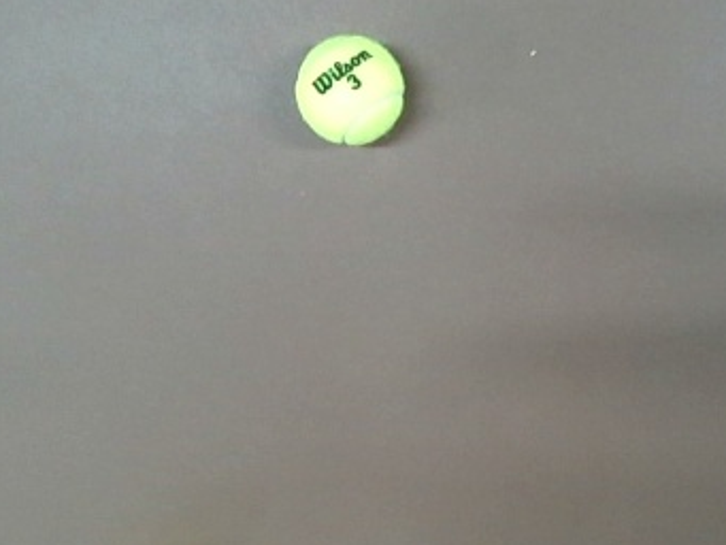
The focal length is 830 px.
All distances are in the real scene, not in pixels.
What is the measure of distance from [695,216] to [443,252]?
0.177 m

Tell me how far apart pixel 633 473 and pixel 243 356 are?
0.991 ft

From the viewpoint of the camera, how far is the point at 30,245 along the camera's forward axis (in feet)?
2.008

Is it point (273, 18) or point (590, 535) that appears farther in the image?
point (590, 535)

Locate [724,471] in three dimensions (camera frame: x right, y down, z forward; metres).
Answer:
(0.270, 0.148, 0.590)

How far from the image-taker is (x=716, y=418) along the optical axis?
58.4 centimetres

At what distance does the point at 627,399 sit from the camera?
0.588 meters

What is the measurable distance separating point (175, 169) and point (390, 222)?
0.155 meters

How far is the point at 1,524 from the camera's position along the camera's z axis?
0.655 metres

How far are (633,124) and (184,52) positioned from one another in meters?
0.309

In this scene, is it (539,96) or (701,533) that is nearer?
(539,96)

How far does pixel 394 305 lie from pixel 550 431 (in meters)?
0.148

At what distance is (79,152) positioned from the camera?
1.955 ft

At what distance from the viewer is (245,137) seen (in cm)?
58.2

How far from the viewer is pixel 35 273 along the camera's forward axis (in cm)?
61.5

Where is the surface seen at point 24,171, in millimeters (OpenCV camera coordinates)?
(-237, -71, 603)

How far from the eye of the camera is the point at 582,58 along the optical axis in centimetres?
55.0

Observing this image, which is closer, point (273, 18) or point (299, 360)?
point (273, 18)

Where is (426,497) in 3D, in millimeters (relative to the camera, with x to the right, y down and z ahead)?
(49, 170, 616)

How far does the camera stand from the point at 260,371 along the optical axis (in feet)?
2.007

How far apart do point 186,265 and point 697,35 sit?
385mm
